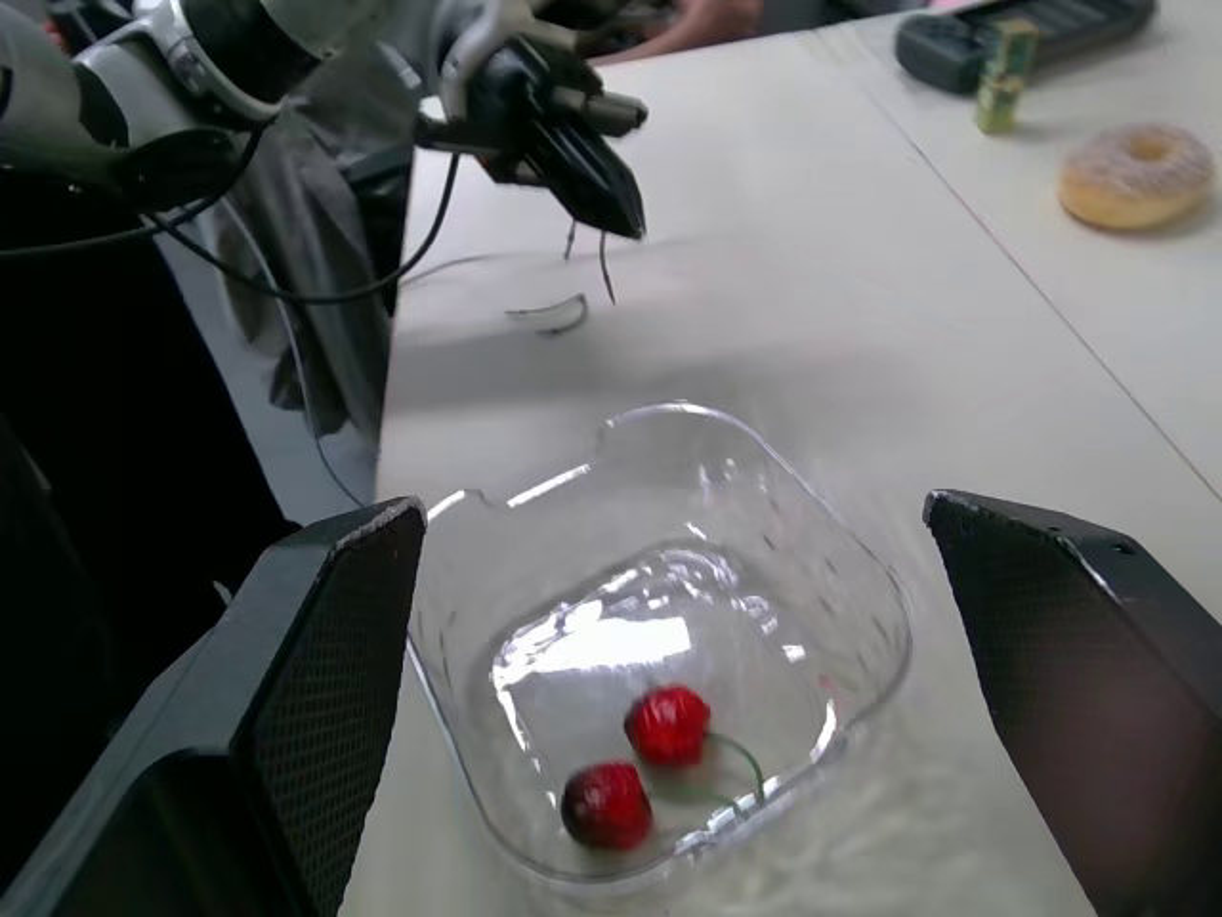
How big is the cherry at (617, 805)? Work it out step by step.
Actual size ≈ 3.0 cm
Edge pixels: (562, 805), (650, 805)
Size in pixels = 650 - 562 = 88 px
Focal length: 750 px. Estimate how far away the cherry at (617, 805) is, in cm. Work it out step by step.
Distance from the camera = focal length × actual size / size in pixels = 750 × 3.0 / 88 = 25.6 cm
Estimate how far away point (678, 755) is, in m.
0.265
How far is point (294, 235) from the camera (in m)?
0.988
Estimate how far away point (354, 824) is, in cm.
7.3
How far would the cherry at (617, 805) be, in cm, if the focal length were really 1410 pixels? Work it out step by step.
Distance from the camera = focal length × actual size / size in pixels = 1410 × 3.0 / 88 = 48.1 cm
